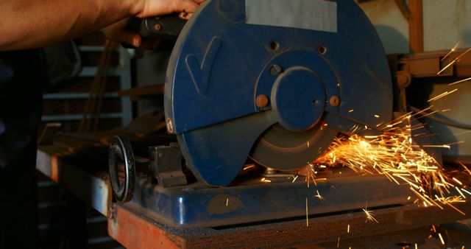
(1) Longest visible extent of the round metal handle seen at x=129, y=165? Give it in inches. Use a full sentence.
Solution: The real-world length of the round metal handle seen at x=129, y=165 comes to approximately 4.4 in.
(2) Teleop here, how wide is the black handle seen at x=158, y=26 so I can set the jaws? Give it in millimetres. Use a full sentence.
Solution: To grasp the black handle seen at x=158, y=26, the gripper must open about 37 mm.
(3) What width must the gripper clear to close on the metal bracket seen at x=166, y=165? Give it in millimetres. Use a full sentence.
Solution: From the image, the width of the metal bracket seen at x=166, y=165 is estimated at 57 mm.
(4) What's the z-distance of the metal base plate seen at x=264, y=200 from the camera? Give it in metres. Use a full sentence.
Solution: Seen from the camera, the metal base plate seen at x=264, y=200 lies at a depth of 1.337 m.
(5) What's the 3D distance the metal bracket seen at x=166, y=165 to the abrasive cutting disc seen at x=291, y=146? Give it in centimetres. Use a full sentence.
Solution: The real-world distance between the metal bracket seen at x=166, y=165 and the abrasive cutting disc seen at x=291, y=146 is approximately 22.7 cm.
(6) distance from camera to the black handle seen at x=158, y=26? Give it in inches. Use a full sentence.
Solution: Measured from the camera, the black handle seen at x=158, y=26 is 57.6 in away.
